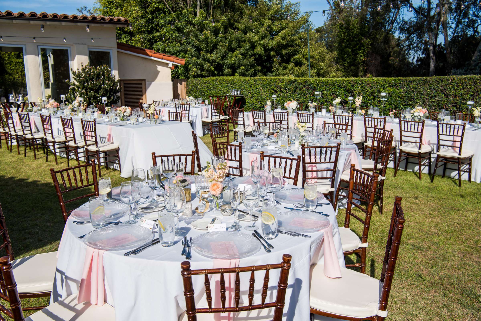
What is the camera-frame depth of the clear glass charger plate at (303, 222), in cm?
237.5
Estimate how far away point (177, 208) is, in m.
2.447
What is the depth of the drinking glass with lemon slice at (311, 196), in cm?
264.5
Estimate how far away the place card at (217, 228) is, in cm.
228.3
